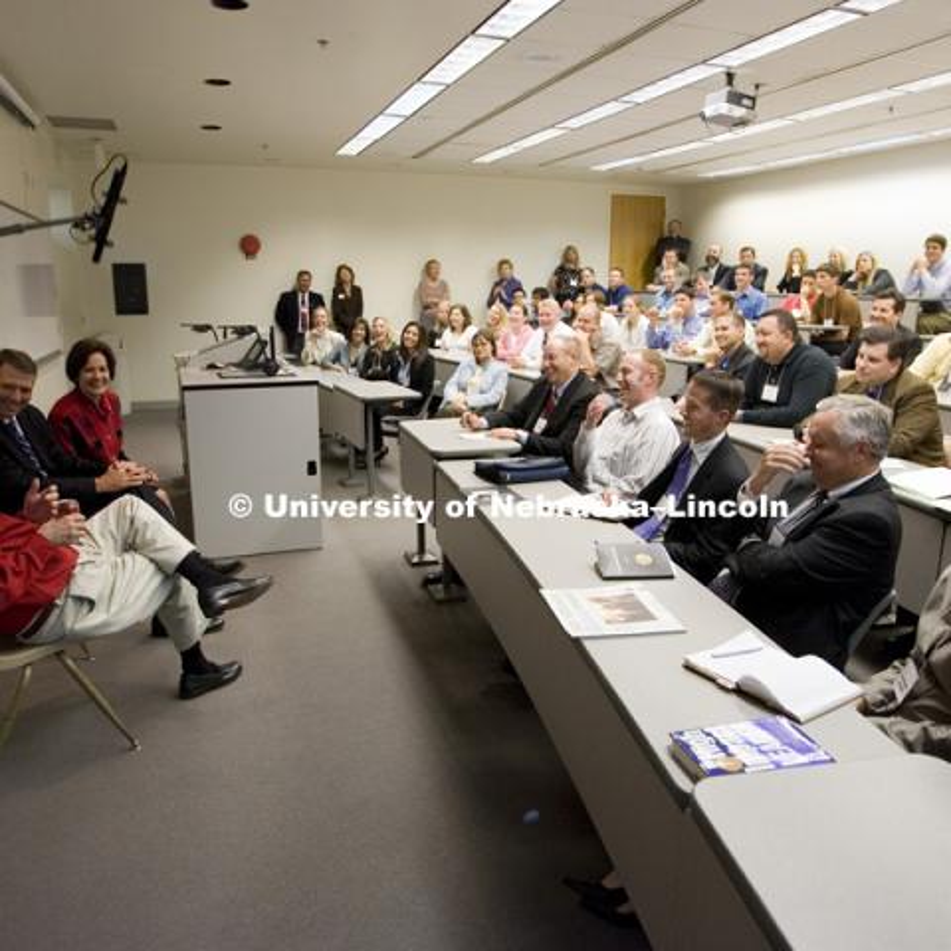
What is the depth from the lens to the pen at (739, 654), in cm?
156.2
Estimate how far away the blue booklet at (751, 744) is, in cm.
123.5
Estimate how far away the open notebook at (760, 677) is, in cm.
145.7
